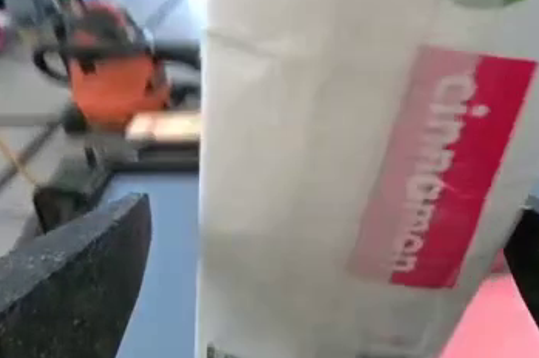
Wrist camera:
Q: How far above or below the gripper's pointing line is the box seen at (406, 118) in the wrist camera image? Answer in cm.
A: Up: 3.2 cm
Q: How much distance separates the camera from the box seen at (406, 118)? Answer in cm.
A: 7.6 cm
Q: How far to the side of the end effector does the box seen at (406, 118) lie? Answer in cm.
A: Right: 0.8 cm
